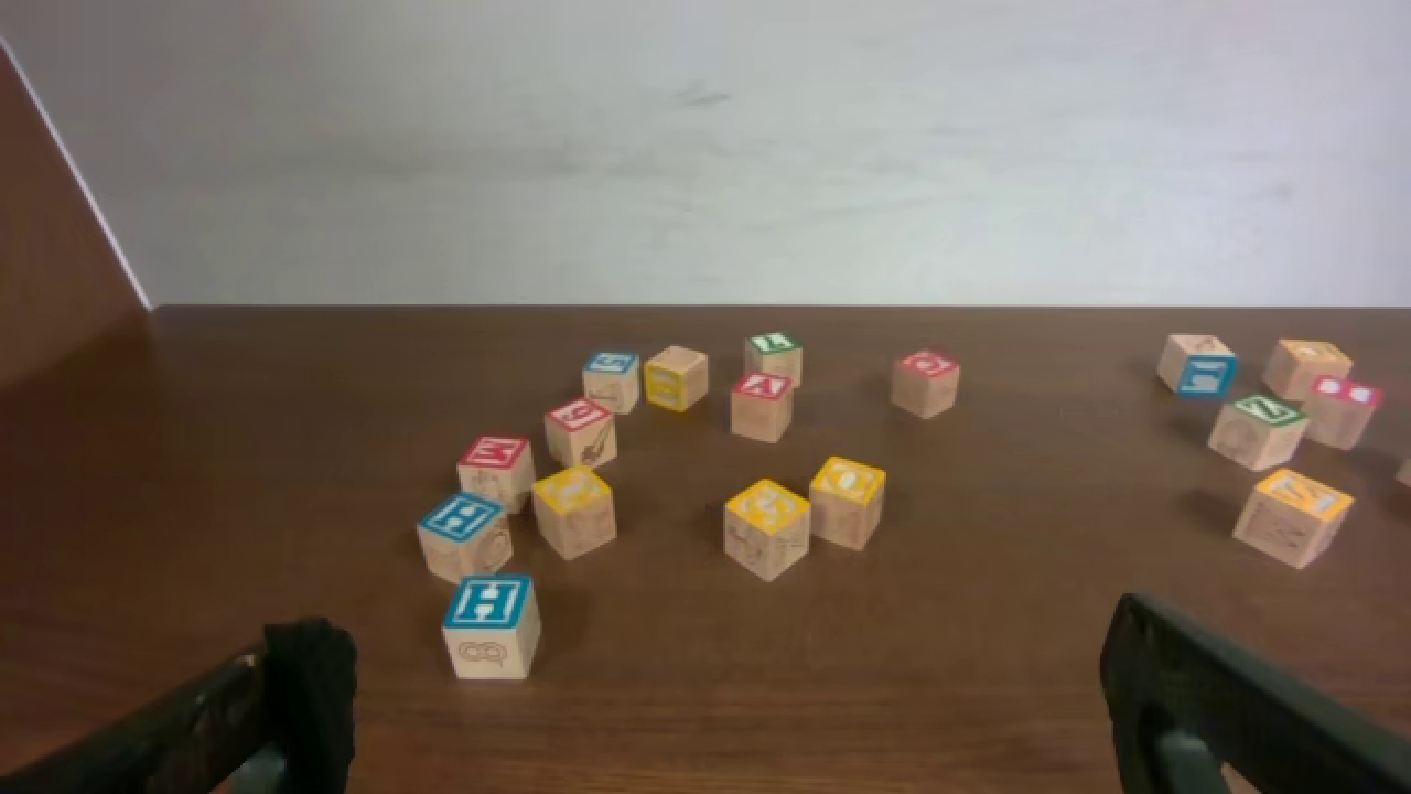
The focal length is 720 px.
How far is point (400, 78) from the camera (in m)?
0.553
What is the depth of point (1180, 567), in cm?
34.4
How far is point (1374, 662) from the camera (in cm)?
29.4
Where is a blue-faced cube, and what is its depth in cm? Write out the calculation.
Location: (464, 530)
Edges: (424, 549), (506, 523)
Size in the image = sqrt((506 - 424)^2 + (549 - 523)^2) = 86 px
Real size: about 4.0 cm
Distance = focal length * real size / size in the image = 720 * 4.0 / 86 = 33.5 cm
